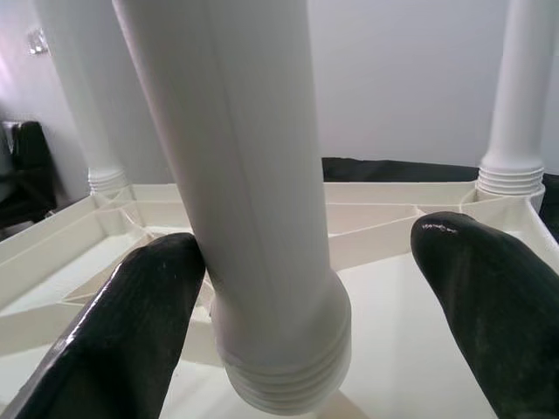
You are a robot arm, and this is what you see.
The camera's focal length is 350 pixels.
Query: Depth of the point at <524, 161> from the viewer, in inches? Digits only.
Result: 10.2
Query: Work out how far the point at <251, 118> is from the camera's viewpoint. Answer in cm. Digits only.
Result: 6.4
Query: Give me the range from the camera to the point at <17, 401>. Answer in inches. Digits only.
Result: 2.1
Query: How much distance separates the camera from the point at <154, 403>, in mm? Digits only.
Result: 65
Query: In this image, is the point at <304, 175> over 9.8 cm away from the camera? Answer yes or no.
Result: No.
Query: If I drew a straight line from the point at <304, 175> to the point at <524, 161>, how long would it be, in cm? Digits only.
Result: 25.9
